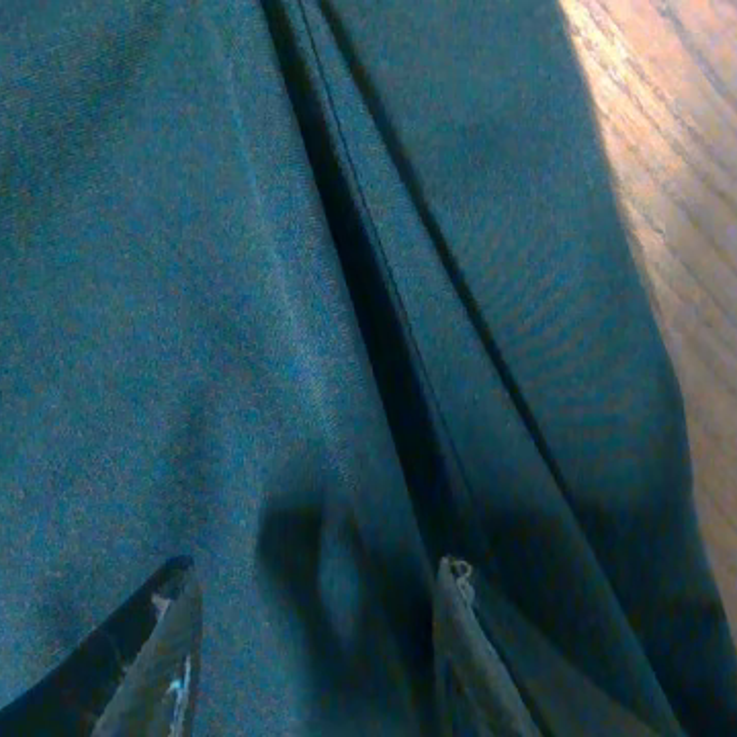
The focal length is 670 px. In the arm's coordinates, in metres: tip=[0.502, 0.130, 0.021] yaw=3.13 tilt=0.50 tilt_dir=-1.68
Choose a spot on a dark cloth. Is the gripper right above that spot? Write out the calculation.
Dark cloth: at (154, 285)
Spot straight below the gripper: (307, 568)
Offset right in the image ≈ -0.029 m
Offset up in the image ≈ 0.051 m
Image right, in the arm's axes = (cos(yaw), sin(yaw)) = (cos(3.13), sin(3.13)) = (-1.000, 0.012)
Image up, in the arm's axes = (-sin(yaw), cos(yaw)) = (-0.012, -1.000)
Move = offset right × image right + offset up × image up = -0.029 × (-1.000, 0.012) + 0.051 × (-0.012, -1.000) = (0.028, -0.051) m
New position = tip + move = (0.502, 0.130) + (0.028, -0.051) = (0.530, 0.079) m
Distance to move = √(0.028² + (-0.051)²) = 0.058 m
Lined up (within 0.02 m)? 0.058 ≥ 0.02, so no
